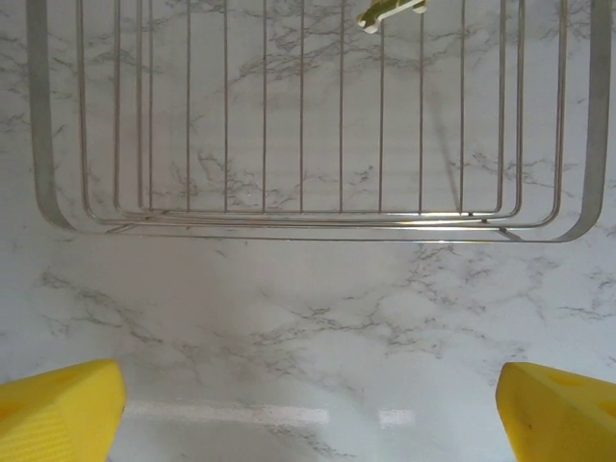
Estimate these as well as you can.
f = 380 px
TCP approach offset of the dish rack @ [308, 219]: 0.223 metres
